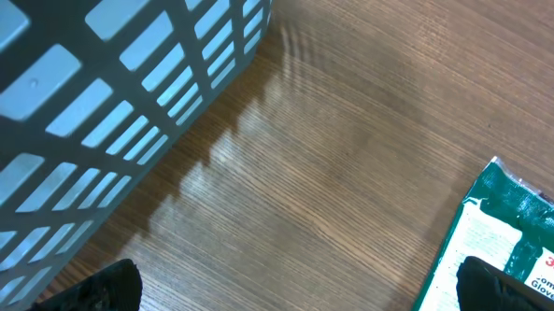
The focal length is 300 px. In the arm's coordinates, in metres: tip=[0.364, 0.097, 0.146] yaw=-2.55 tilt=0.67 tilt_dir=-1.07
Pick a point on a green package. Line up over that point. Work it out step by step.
Green package: pixel (514, 229)
Where the gripper would land: (285, 249)
Error right in the picture ≈ 0.194 m
Error up in the picture ≈ 0.016 m
Picture right, in the arm's axes = (cos(yaw), sin(yaw)) = (cos(-2.55), sin(-2.55)) = (-0.830, -0.558)
Picture up, in the arm's axes = (-sin(yaw), cos(yaw)) = (0.558, -0.830)
Move = error right × picture right + error up × picture up = 0.194 × (-0.830, -0.558) + 0.016 × (0.558, -0.830) = (-0.152, -0.122) m
New position = tip + move = (0.364, 0.097) + (-0.152, -0.122) = (0.212, -0.025) m
Length of the move = √((-0.152)² + (-0.122)²) = 0.195 m
Lined up before moving (within 0.02 m)? 0.195 ≥ 0.02, so no
